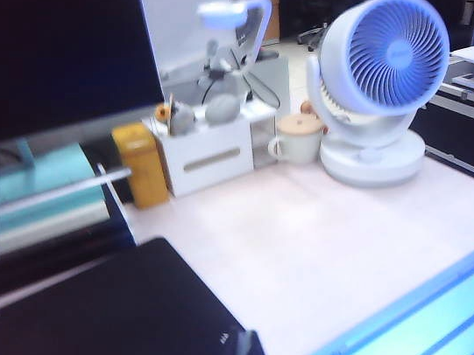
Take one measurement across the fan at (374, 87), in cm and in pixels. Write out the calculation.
Real span ≈ 22.2 cm
Edge pixels: (307, 70), (427, 101)
Span in pixels = sqrt((427 - 307)^2 + (101 - 70)^2) = 124 px
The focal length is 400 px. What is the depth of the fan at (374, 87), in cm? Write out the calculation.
Depth = focal length * real span / span in pixels = 400 * 22.2 / 124 = 71.6 cm
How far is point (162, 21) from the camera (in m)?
0.920
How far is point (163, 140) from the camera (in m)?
0.693
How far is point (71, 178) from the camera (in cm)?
63.2
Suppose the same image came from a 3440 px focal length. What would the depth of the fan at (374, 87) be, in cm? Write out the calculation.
Depth = focal length * real span / span in pixels = 3440 * 22.2 / 124 = 615.9 cm
